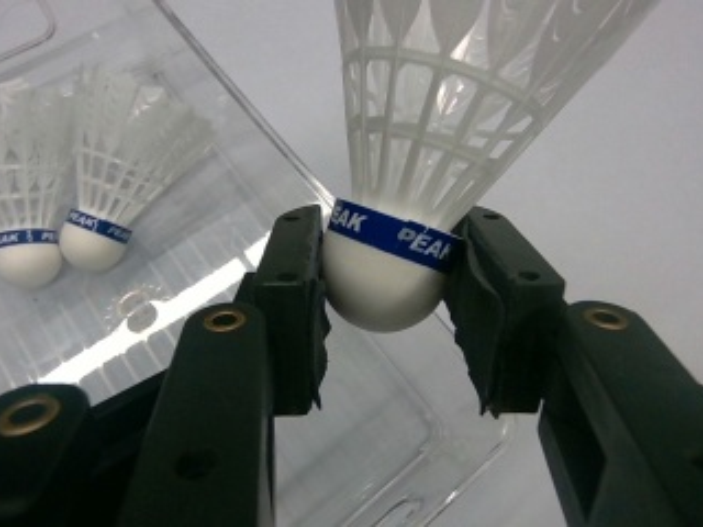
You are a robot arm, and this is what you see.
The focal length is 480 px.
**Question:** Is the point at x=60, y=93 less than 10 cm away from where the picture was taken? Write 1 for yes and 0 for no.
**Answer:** 0

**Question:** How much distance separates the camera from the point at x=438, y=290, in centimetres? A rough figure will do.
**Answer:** 10 cm.

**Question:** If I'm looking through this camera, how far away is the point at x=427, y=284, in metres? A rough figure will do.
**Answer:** 0.10 m.

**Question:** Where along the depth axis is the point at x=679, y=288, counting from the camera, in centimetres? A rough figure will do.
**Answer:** 24 cm.

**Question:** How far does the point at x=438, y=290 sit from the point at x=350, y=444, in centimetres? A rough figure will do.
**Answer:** 12 cm.

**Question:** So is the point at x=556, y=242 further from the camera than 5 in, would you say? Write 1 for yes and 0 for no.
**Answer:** 1

